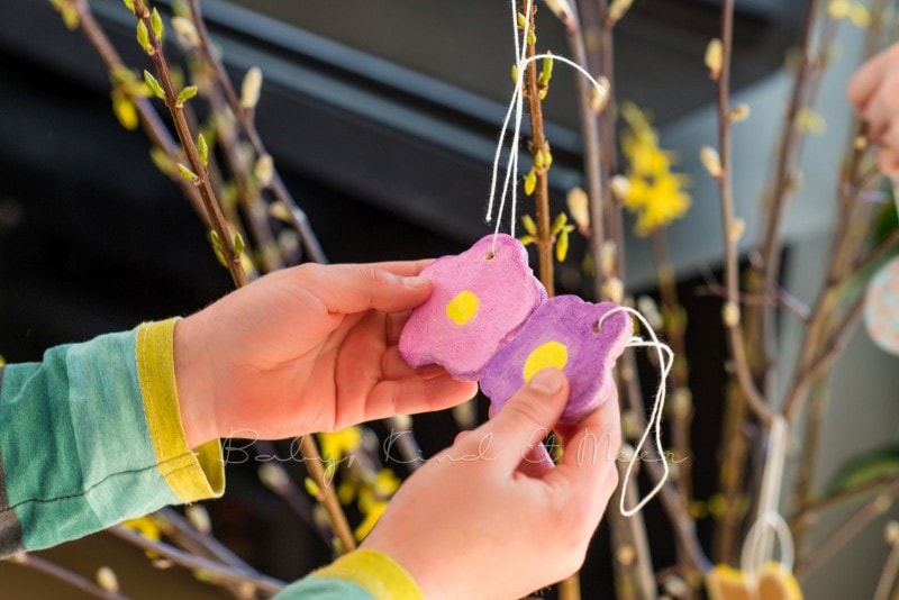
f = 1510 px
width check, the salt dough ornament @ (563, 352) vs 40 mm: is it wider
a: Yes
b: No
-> a
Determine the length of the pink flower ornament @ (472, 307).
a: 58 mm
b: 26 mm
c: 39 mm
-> a
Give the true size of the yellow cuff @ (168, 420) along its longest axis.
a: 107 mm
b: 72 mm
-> b
